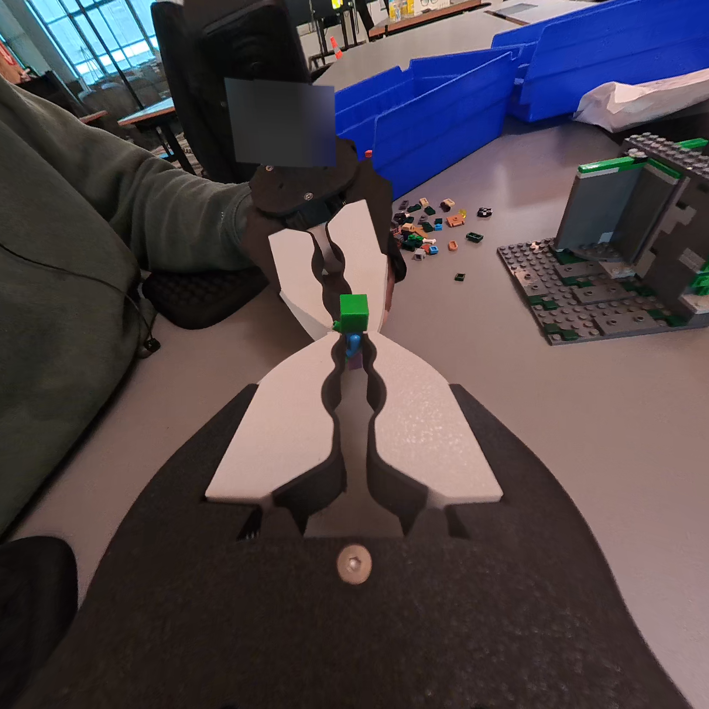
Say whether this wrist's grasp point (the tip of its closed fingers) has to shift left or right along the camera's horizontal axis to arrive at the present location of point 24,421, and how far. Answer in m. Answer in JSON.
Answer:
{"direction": "left", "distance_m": 0.236}

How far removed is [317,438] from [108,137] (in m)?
0.466

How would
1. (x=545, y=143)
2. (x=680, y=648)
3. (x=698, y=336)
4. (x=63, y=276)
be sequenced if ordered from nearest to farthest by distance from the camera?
(x=680, y=648), (x=698, y=336), (x=63, y=276), (x=545, y=143)

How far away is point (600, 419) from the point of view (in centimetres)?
17.3

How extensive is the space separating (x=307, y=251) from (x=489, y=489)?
0.155 meters

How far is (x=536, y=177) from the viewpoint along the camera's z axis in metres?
0.372

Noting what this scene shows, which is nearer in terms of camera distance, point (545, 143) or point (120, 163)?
point (120, 163)

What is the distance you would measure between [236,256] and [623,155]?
13.92 inches

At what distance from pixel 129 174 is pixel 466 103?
1.412 ft

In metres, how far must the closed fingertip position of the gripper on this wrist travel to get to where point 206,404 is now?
0.166

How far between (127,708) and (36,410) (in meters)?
0.277

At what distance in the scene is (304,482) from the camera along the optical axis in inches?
2.62

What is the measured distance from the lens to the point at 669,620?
0.119 metres

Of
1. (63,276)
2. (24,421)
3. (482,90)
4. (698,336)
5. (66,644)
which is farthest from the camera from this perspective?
(482,90)

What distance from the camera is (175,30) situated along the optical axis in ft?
3.108

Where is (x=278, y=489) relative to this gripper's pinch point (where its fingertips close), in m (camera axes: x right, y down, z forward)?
(-0.017, 0.038, -0.079)

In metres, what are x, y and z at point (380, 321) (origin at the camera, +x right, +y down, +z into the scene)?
(0.014, -0.018, 0.159)

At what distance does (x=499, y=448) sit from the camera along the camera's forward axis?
2.91 inches

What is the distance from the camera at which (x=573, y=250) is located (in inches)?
10.15

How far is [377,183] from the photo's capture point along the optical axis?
18.1 centimetres

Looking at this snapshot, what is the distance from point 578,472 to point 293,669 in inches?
6.93

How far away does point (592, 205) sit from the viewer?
233 mm

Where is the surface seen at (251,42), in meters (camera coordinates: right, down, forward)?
(-0.045, -0.137, 0.131)

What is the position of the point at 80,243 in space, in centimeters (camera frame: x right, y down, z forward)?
(-25.9, -10.5, 28.2)

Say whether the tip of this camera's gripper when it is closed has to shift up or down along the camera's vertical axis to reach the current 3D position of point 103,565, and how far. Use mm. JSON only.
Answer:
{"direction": "down", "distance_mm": 46}

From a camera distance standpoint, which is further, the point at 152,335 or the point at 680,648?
the point at 152,335

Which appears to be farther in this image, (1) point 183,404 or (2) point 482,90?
(2) point 482,90
